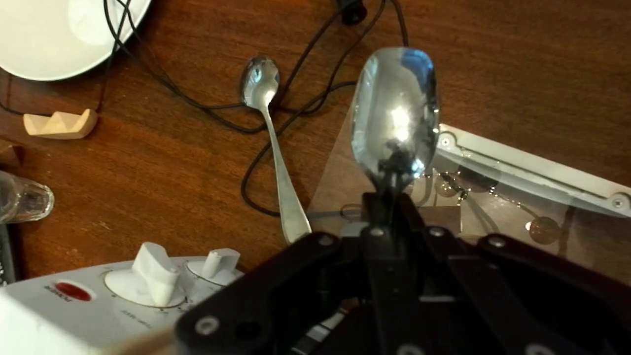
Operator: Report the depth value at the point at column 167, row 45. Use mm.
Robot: about 378 mm
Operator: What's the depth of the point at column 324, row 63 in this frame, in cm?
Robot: about 34.3 cm
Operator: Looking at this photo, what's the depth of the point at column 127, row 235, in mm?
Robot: about 351 mm
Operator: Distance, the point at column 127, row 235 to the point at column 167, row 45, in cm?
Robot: about 19.9 cm
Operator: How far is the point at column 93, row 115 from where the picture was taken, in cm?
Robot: about 36.5 cm
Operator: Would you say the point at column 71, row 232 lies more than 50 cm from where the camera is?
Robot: no
